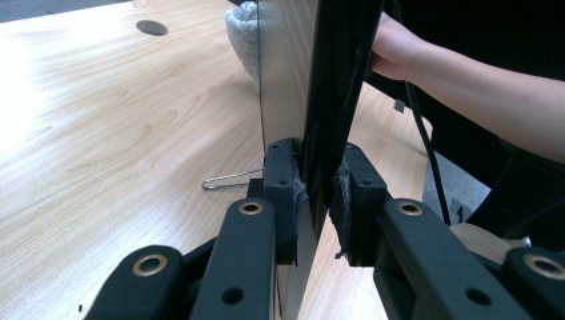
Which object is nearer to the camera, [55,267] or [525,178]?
[55,267]

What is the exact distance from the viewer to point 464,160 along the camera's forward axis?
121.9cm

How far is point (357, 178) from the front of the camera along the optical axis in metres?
0.083

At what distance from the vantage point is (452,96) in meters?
0.380

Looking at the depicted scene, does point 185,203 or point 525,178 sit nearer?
point 185,203

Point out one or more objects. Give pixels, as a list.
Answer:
- sign [287,74]

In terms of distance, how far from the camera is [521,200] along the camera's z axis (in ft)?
1.391

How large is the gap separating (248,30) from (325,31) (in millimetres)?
337

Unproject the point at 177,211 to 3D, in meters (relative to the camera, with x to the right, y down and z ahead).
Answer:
(-0.103, 0.050, 0.284)

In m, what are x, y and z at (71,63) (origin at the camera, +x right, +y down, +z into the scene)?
(-0.269, -0.124, 0.366)

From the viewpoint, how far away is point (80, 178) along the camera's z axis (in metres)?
0.273

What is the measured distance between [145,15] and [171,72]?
0.167 metres

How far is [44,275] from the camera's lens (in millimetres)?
215

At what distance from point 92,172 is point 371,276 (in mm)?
303

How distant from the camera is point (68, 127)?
0.996ft

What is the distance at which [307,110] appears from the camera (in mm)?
82

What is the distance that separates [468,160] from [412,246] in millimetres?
1373

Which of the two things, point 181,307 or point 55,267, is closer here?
point 181,307
